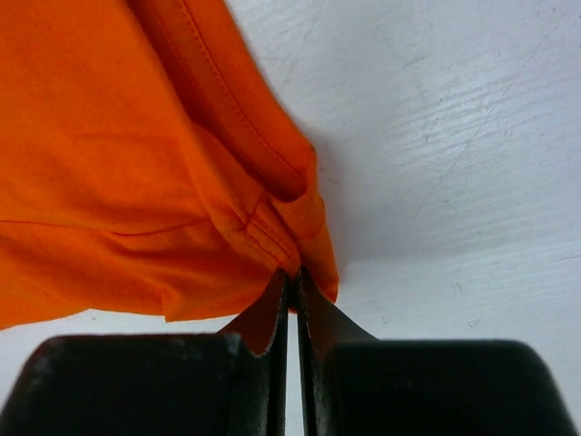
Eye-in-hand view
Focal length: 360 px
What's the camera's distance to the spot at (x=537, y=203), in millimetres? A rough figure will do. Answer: 131
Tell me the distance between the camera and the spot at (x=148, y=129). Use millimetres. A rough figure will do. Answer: 129
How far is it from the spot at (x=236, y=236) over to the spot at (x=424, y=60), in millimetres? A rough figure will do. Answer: 90
